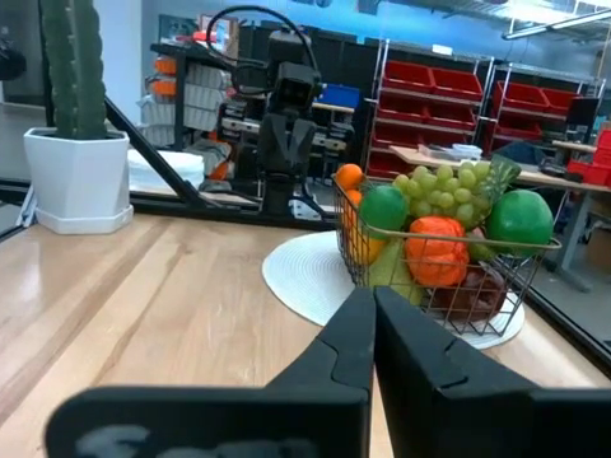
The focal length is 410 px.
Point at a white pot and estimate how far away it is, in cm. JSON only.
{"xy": [78, 169], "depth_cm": 55.7}
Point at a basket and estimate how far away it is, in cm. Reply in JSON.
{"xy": [474, 305], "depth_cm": 46.2}
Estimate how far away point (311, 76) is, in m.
0.535
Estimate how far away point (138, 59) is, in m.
5.190
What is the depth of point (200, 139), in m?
2.784
